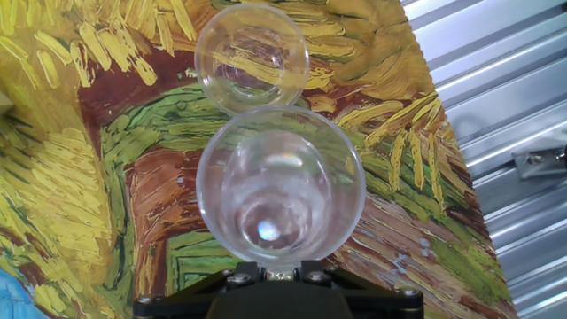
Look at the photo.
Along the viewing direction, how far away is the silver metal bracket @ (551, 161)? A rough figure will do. roughly 378 millimetres
